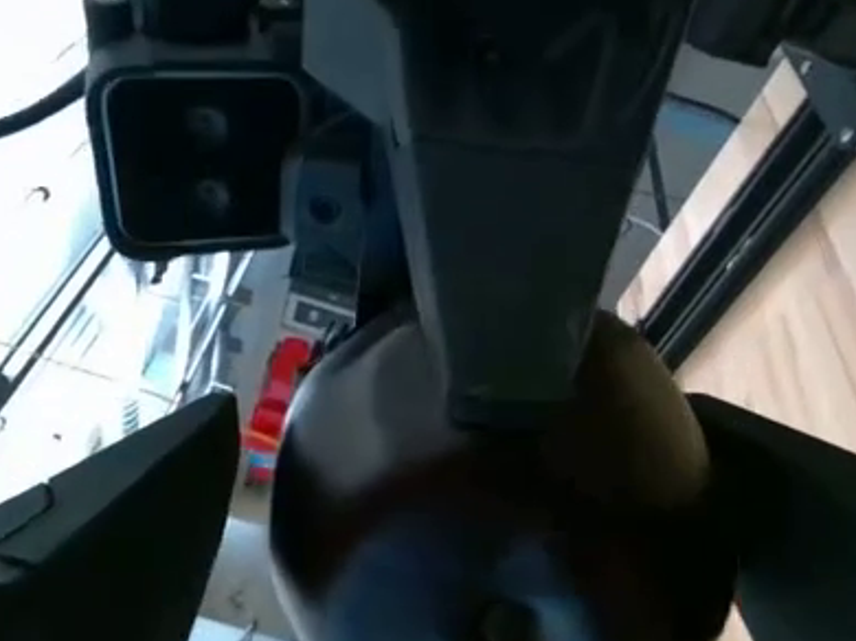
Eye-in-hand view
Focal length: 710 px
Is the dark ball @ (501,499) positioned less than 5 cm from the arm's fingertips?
Yes.
